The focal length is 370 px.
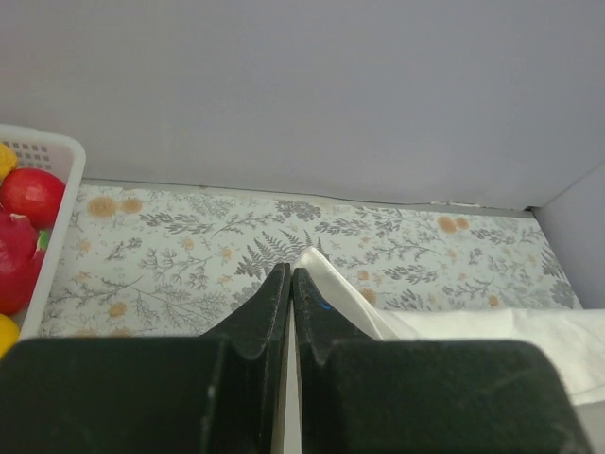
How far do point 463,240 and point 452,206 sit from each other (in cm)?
8.9

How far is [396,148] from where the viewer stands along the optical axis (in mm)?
621

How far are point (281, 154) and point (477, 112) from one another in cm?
31.4

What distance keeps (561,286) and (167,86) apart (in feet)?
2.601

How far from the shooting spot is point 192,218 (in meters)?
0.578

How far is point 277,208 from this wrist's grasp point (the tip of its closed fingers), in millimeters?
488

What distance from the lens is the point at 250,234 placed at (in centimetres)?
59.1

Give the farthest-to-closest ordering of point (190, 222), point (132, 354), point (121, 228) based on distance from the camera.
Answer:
point (190, 222)
point (121, 228)
point (132, 354)

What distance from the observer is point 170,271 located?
1.711ft

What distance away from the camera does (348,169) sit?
648 millimetres

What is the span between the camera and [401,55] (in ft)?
1.551

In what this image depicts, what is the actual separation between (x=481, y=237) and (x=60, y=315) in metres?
0.725

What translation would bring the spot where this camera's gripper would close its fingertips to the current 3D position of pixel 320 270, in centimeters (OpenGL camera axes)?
(1.2, 0.1, -0.7)

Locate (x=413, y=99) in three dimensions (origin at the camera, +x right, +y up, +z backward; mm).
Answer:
(172, 190, -536)

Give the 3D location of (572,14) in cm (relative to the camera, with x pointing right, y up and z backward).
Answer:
(34.2, 26.6, -45.3)

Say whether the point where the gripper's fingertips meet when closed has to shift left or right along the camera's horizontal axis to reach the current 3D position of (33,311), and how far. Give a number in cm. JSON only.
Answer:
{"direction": "left", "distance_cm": 25.0}

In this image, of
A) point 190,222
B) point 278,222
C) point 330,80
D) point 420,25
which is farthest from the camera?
point 278,222

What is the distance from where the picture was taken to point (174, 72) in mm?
454

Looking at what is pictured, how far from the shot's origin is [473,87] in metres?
0.531

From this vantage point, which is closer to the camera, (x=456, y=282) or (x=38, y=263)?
(x=38, y=263)

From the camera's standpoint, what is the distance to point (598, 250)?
2.371 ft

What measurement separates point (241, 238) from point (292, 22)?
30.9 cm

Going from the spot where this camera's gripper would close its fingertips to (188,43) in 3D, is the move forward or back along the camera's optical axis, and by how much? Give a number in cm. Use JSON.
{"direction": "forward", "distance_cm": 27.6}

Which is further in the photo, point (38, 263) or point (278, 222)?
point (278, 222)

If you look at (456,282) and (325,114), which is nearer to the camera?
(325,114)

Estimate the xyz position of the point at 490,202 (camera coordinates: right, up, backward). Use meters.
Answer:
(0.427, 0.060, -0.805)

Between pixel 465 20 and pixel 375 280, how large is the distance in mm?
382
